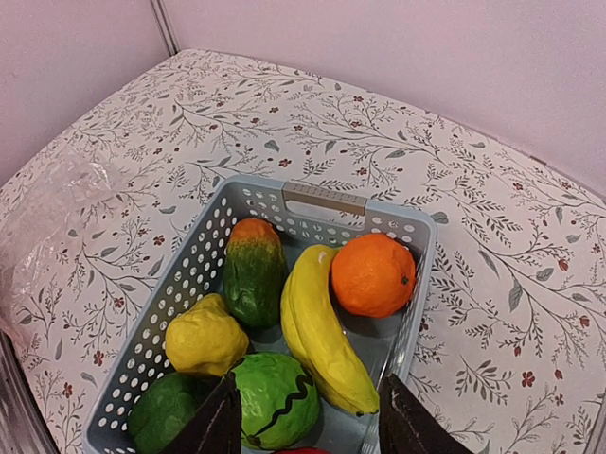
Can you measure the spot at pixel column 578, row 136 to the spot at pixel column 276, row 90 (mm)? 523 mm
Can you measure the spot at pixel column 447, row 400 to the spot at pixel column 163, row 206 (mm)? 418 mm
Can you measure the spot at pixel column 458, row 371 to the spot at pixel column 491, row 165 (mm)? 293 mm
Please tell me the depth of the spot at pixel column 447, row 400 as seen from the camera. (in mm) 242 mm
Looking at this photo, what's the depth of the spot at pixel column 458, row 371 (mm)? 256 mm
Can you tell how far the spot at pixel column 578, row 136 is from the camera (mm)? 344 mm
